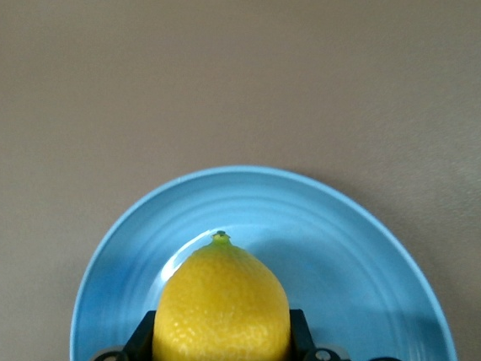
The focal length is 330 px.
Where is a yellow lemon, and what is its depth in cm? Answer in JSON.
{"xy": [221, 329], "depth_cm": 11.7}
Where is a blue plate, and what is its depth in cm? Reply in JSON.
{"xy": [367, 299], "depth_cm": 15.5}
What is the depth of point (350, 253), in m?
0.16
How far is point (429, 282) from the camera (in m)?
0.16
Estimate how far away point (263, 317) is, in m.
0.12
